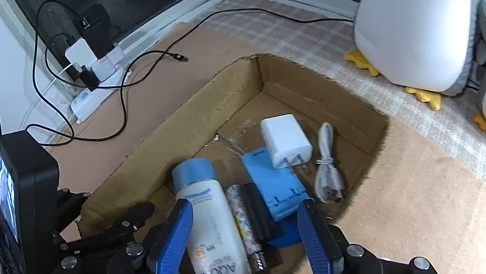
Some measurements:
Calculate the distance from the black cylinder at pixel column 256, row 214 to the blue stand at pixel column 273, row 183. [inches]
1.3in
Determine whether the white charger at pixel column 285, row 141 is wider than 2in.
no
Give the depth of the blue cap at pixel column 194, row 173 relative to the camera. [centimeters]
21.6cm
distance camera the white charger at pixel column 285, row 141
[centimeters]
20.6cm
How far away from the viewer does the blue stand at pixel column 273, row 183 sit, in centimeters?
20.7cm
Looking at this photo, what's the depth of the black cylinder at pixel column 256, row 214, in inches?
7.5in
